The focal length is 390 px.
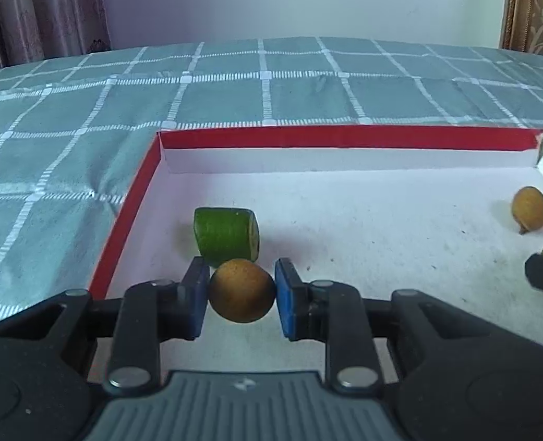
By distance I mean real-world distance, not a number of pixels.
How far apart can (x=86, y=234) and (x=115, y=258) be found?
0.196ft

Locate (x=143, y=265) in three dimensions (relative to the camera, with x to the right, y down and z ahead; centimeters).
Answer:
(-7.2, 2.6, 21.2)

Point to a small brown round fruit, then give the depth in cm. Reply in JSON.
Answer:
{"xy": [242, 290], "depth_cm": 13.6}

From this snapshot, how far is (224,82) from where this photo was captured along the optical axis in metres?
0.41

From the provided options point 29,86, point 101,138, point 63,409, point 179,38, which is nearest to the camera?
point 63,409

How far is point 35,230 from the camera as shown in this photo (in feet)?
0.76

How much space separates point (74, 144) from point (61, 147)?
1.3cm

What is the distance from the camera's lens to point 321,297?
10.6 cm

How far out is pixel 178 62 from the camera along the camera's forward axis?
471mm

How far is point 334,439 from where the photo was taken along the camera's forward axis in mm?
52

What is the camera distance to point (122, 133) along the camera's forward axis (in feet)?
1.08

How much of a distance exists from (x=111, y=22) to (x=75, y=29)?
145 mm

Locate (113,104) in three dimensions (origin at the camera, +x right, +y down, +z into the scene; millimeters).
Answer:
(-167, -121, 376)

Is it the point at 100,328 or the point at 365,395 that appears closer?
the point at 365,395

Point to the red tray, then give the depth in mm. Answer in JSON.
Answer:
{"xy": [130, 217], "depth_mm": 208}

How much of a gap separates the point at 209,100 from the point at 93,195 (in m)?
0.17

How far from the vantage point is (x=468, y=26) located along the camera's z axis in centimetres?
90.4

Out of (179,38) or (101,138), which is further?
(179,38)

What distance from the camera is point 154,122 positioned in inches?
13.54
